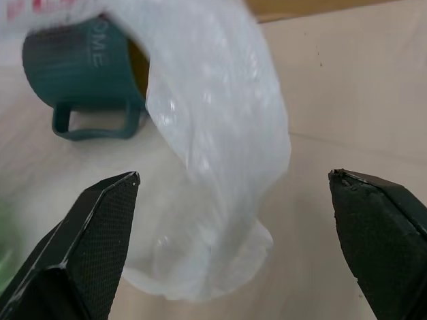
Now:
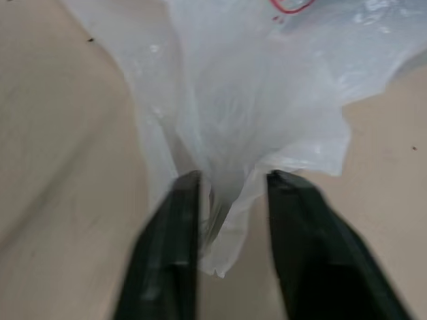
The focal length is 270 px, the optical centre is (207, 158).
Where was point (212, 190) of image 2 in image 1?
moved
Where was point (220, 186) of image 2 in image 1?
moved
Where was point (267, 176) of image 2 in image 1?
on the gripper
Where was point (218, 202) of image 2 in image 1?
moved
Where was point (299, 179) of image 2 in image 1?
on the gripper
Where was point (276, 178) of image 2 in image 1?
on the gripper
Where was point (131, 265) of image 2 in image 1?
on the gripper
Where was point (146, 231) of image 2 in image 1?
on the gripper
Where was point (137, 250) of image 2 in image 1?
on the gripper
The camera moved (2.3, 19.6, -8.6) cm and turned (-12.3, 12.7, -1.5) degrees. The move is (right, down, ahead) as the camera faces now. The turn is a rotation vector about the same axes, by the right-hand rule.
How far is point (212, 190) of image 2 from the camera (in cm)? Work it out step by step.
Same point in image 1: it moved, so can't triangulate
Estimated depth ≈ 10.2 cm
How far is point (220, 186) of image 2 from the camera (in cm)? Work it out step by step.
Same point in image 1: it moved, so can't triangulate
Estimated depth ≈ 10.2 cm
